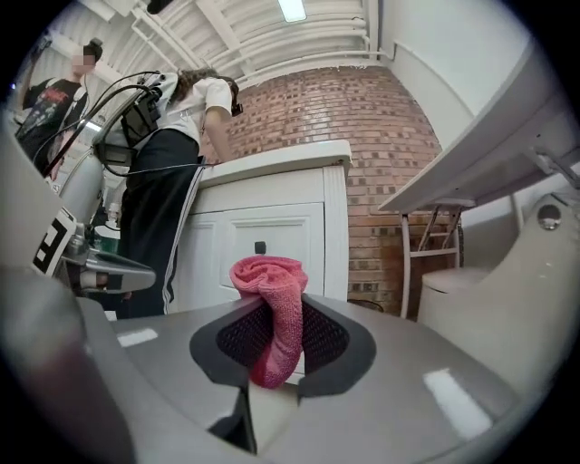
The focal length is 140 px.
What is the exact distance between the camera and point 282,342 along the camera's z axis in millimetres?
86

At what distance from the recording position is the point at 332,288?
284 mm

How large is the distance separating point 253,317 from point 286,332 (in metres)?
0.03

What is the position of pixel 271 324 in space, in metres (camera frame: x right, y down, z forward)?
(-0.015, 0.076, 0.096)

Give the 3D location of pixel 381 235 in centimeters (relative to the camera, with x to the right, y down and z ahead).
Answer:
(49.0, 2.7, 65.6)

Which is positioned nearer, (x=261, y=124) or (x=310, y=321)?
(x=310, y=321)

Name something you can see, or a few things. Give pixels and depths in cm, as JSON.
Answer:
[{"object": "cloth", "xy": [270, 291], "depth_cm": 8.5}]

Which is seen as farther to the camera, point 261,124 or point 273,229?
point 261,124

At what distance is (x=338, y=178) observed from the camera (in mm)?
311

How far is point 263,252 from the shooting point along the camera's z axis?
0.33m

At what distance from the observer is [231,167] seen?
14.29 inches

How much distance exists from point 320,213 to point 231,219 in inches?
9.89

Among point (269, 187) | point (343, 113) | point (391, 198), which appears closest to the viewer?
point (269, 187)

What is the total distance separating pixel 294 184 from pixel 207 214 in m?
0.31

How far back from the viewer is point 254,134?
1022mm

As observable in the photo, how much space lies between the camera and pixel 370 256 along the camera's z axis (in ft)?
2.16

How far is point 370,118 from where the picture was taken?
0.75 meters

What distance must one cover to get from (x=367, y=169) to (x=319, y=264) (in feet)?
2.40
